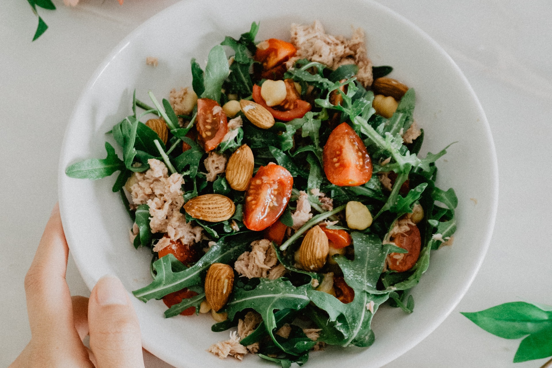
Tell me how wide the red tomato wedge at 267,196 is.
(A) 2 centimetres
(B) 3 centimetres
(A)
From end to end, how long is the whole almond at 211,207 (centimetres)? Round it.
2 centimetres
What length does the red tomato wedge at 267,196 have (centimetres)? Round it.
3 centimetres
